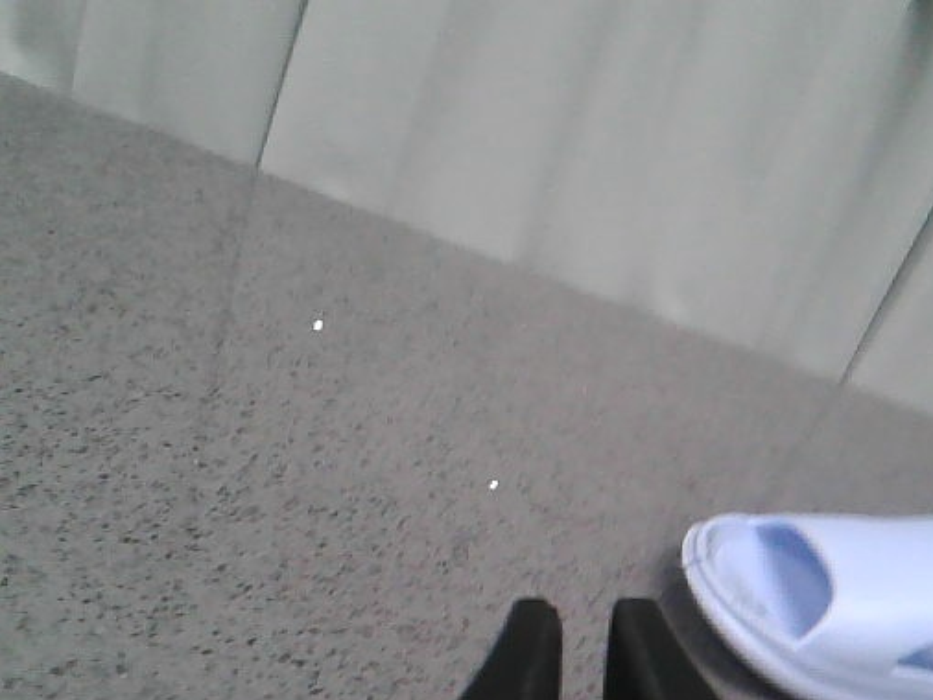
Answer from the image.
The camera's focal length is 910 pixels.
What is the depth gap between the gripper fingertips and the slipper at column 897, row 625, along the approach direction only?
(A) 102 mm
(B) 171 mm
Answer: (B)
What lateral correction lines the TCP up with the slipper at column 897, row 625?
(A) right: 109 mm
(B) left: 109 mm
Answer: (A)
